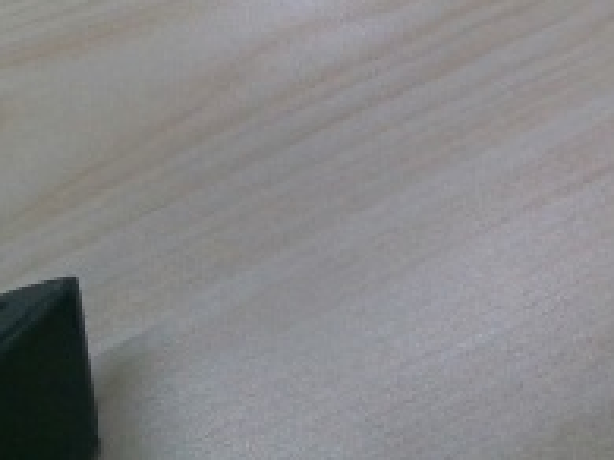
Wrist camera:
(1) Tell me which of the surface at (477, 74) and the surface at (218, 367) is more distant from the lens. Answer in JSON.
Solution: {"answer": "surface at (477, 74)"}
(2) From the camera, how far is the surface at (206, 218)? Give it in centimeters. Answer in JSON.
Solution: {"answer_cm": 11.9}
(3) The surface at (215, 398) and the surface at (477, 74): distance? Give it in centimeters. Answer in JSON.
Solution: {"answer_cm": 7.7}
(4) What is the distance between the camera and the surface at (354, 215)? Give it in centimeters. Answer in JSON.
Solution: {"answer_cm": 11.8}
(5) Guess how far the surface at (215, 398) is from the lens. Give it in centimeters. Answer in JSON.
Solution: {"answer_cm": 10.5}
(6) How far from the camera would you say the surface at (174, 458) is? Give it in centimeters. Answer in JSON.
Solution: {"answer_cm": 10.1}
